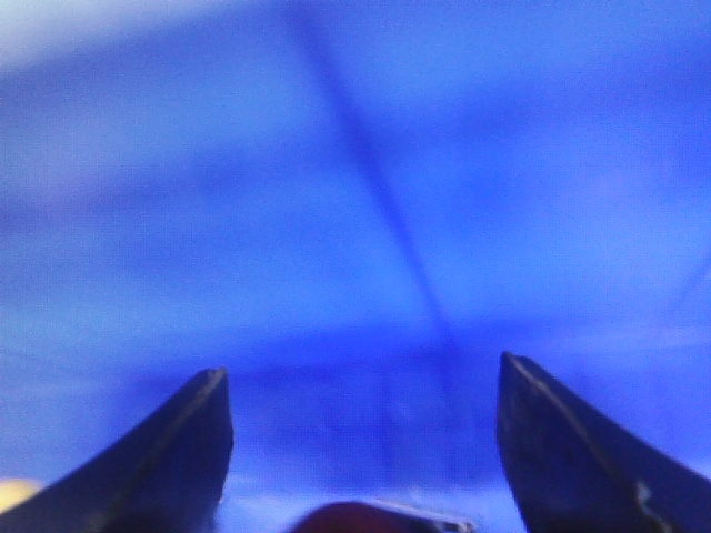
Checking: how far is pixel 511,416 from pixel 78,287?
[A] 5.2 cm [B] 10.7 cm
B
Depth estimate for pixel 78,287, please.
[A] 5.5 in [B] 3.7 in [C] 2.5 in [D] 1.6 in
A
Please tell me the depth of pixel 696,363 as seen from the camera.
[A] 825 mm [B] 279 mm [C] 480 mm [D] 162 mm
D
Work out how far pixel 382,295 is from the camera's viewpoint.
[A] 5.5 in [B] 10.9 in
A
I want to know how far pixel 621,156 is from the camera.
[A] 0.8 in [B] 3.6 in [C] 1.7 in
B
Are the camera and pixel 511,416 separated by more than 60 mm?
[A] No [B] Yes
B
